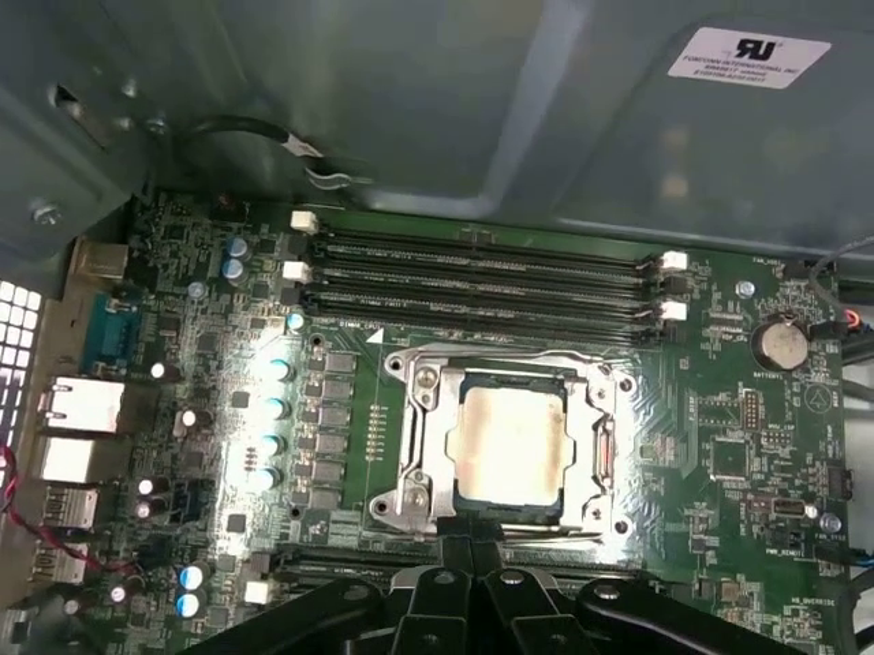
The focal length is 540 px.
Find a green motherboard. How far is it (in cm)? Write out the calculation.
Pixel: (717, 460)
Opposite edges: (154, 424), (841, 424)
Apparent span = 841 - 154 = 687 px
Actual span ~ 28.4 cm
Distance = focal length * actual span / apparent span = 540 * 28.4 / 687 = 22.3 cm
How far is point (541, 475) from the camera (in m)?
0.21
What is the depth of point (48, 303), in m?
0.18
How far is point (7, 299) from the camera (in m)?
0.16
